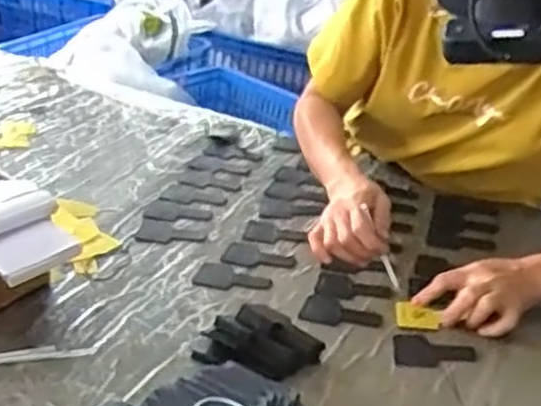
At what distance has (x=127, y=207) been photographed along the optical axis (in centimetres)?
99.0

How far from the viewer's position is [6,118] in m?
1.15

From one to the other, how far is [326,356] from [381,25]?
44.1 centimetres

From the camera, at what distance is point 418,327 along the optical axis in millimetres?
851

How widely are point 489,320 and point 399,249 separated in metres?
0.17

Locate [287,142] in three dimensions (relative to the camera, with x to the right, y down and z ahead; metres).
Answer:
(0.025, -0.093, 1.174)

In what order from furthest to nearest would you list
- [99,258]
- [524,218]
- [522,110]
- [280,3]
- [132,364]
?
[280,3], [524,218], [522,110], [99,258], [132,364]

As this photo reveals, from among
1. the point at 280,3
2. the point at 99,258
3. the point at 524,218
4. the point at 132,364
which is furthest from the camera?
the point at 280,3

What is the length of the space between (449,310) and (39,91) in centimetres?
77.4

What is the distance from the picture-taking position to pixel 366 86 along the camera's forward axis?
105.7 centimetres

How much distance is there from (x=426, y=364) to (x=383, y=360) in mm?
45

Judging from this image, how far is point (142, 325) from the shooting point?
0.79 metres

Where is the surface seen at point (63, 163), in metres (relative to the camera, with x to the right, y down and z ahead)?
(-0.296, -0.057, 1.072)

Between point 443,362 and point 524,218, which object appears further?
point 524,218

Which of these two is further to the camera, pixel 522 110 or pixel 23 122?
pixel 23 122

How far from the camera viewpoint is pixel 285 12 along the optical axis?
248.0cm

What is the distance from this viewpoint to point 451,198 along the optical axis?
3.645 ft

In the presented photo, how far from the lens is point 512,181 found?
3.528 ft

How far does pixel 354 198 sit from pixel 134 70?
1.01 metres

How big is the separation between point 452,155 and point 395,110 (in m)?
0.10

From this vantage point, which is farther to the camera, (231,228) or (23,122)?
(23,122)

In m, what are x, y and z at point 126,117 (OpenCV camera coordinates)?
(-0.232, -0.138, 1.217)

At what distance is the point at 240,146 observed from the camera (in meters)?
1.18
